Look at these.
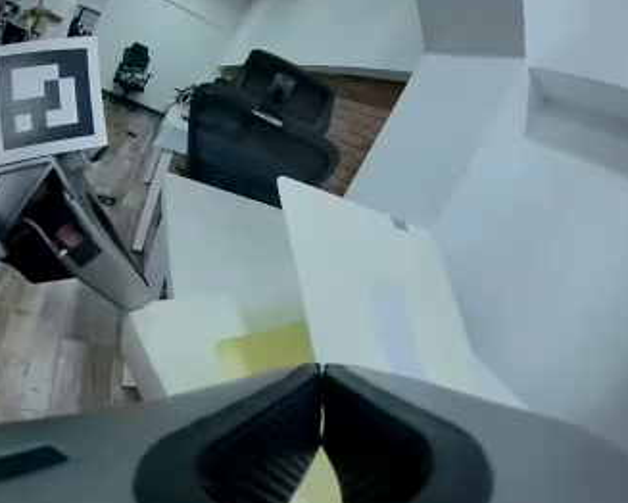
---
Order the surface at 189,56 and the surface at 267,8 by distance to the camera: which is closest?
The surface at 267,8.
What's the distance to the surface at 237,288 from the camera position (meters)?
About 0.402 metres.
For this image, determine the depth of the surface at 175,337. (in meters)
About 0.216 metres.
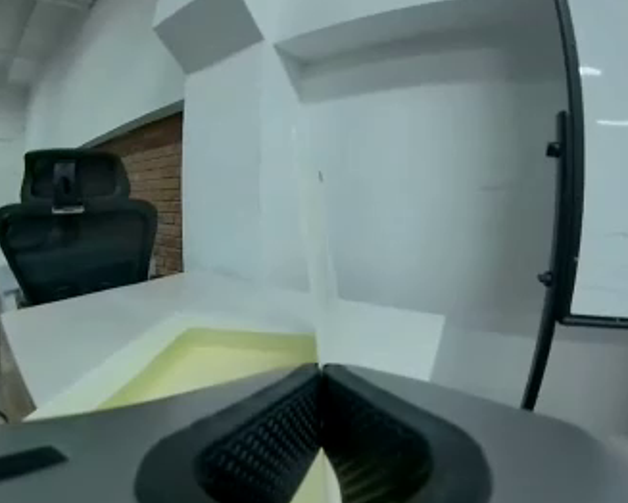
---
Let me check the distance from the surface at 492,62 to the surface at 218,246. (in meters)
About 0.951 metres.
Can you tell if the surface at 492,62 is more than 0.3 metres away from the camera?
Yes.
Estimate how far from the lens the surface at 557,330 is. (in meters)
About 0.574 metres.
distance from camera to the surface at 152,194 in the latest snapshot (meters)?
About 1.468 metres.
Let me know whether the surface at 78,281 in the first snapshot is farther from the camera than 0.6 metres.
Yes.
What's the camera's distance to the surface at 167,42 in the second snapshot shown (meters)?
About 0.799 metres.
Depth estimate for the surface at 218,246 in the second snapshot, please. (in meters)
About 0.909 metres.
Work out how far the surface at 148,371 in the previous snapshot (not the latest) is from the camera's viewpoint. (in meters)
About 0.192 metres.
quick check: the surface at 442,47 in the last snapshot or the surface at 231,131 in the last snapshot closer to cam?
The surface at 442,47 in the last snapshot.
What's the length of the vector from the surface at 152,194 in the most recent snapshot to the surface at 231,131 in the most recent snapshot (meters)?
About 0.916 metres.
